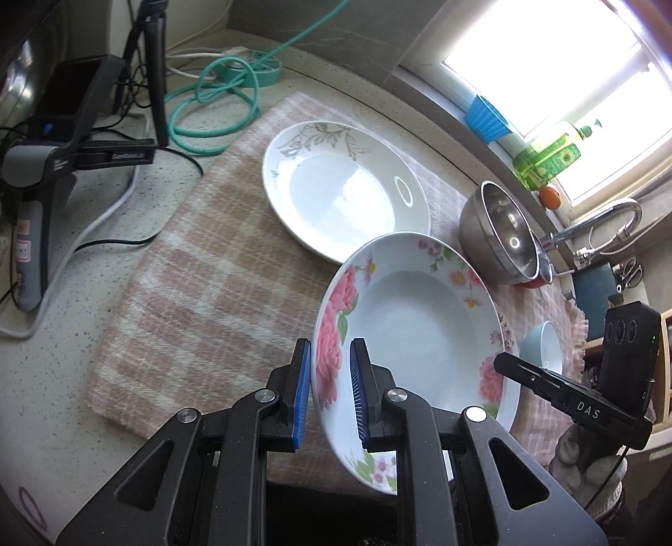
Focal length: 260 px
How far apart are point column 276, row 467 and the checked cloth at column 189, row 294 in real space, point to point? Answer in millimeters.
147 millimeters
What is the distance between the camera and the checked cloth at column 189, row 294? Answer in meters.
0.171 meters
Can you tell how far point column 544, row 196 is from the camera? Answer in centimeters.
48.2 centimeters
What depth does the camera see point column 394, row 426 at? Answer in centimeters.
7.0 centimeters
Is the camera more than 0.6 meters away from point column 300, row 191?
No
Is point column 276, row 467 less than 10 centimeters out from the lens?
No
